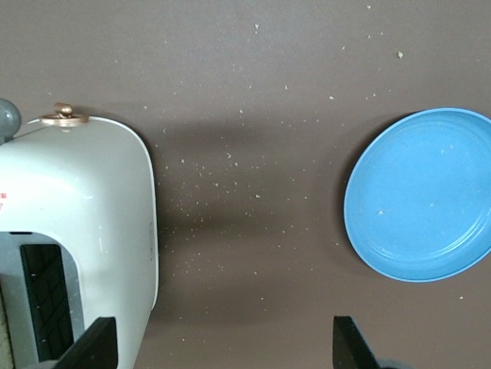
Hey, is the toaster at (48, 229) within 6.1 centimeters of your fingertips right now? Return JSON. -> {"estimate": false}
